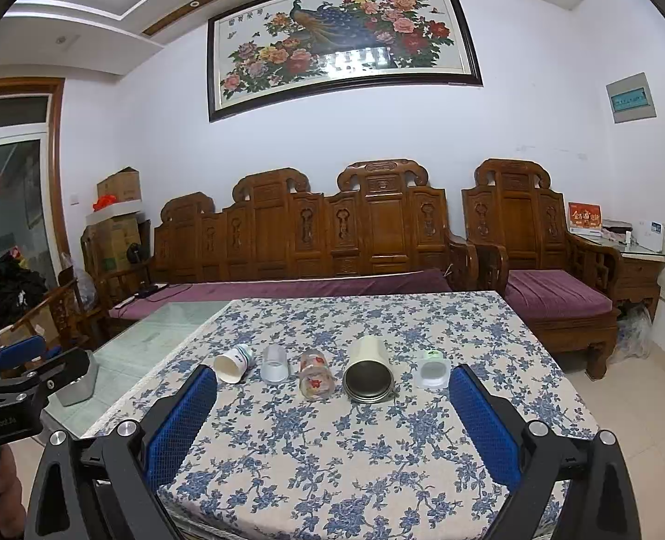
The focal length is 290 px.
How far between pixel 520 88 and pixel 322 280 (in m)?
1.78

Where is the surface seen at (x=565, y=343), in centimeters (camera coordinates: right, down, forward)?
(99.6, 29.5, 88.4)

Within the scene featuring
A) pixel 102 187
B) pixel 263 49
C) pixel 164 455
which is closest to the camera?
pixel 164 455

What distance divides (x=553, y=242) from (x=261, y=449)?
178.5 cm

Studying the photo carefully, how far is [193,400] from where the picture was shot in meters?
0.09

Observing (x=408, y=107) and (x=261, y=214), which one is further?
(x=261, y=214)

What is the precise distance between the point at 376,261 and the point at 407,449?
4.246 ft

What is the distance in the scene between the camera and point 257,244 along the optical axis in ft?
5.85

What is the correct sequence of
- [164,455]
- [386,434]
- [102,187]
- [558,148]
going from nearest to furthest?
[164,455] → [386,434] → [558,148] → [102,187]

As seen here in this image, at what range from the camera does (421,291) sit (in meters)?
1.27

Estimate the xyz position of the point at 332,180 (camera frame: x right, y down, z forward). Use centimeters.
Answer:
(-0.3, -54.3, 167.0)

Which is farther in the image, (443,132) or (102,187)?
(102,187)

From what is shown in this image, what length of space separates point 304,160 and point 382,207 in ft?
1.85

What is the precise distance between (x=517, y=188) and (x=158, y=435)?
1.83 metres

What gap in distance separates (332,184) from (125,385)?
1.49 meters

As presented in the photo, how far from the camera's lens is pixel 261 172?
1.75 m

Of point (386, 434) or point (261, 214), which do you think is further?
point (261, 214)

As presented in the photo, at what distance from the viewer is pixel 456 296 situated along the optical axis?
0.90 meters

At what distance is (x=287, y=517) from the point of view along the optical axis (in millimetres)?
257

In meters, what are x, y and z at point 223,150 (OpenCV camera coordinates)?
(-0.756, -0.843, 1.762)

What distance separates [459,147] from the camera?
1453mm

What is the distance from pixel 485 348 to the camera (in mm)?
574

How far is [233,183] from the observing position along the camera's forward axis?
1807mm
